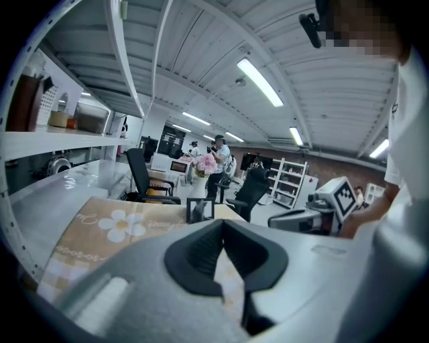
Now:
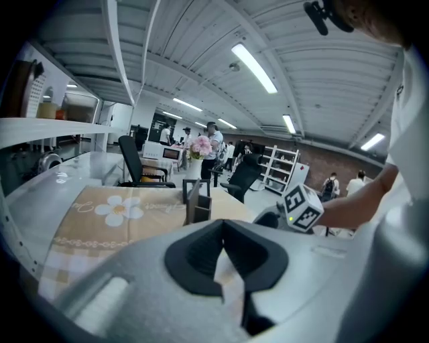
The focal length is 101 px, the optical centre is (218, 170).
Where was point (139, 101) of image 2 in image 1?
[150, 114]
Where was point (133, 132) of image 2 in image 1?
[143, 143]
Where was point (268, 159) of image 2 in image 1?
[276, 172]
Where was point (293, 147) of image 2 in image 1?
[301, 159]
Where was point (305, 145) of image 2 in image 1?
[313, 157]
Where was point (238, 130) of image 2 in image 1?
[246, 143]
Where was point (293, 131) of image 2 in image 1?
[301, 143]
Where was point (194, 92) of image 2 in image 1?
[203, 107]
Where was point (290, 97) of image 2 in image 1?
[296, 109]
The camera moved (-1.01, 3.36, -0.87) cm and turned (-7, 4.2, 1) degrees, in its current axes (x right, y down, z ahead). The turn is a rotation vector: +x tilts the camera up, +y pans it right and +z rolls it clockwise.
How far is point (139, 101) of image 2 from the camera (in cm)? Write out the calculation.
Match in image 1: (150, 114)
Lens distortion: too large to triangulate
Depth ~ 332.0 cm
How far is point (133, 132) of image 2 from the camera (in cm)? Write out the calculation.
Match in image 1: (143, 143)
Lens distortion: too large to triangulate
Depth ~ 349.1 cm
